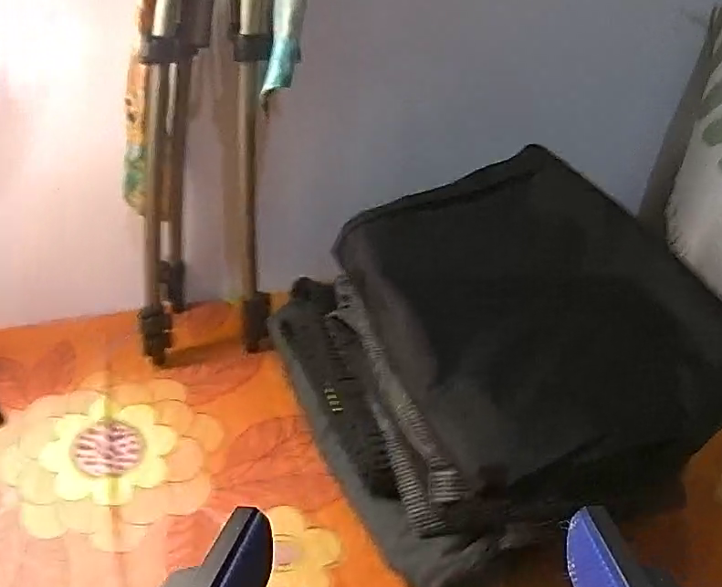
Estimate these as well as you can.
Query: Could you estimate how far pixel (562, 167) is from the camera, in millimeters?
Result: 392
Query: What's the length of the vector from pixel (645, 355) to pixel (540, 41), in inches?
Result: 14
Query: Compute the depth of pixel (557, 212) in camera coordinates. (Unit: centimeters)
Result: 37
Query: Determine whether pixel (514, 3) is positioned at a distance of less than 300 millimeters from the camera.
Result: No.
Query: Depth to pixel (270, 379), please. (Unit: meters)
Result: 0.44
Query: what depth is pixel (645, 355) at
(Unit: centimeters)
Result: 29
